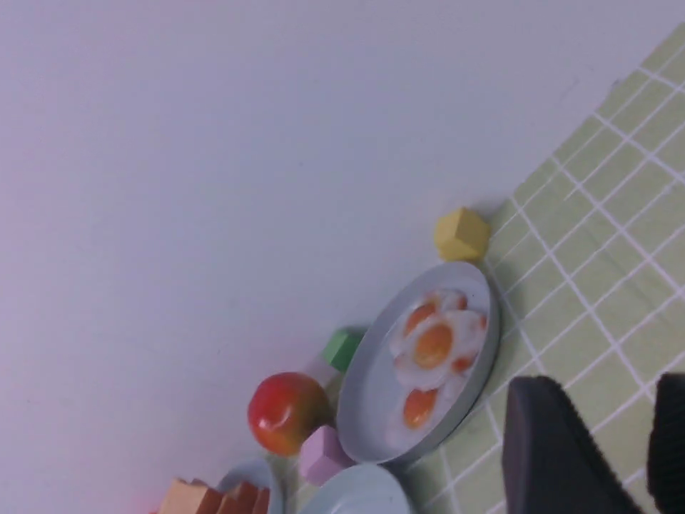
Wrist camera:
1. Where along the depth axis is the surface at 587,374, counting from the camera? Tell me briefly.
About 38.7 cm.
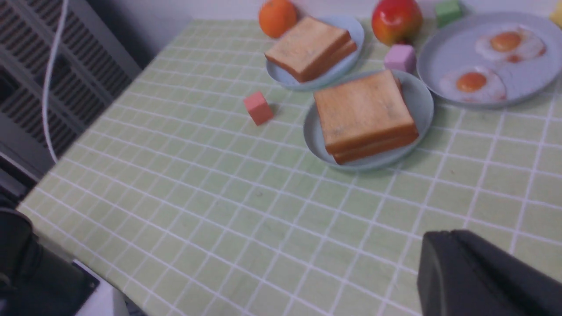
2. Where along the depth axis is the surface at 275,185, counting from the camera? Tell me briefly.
About 57.8 cm.
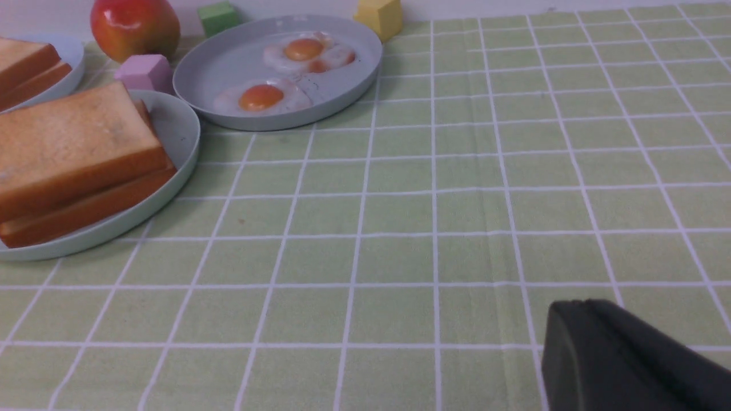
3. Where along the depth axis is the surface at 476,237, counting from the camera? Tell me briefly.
About 31.5 cm.
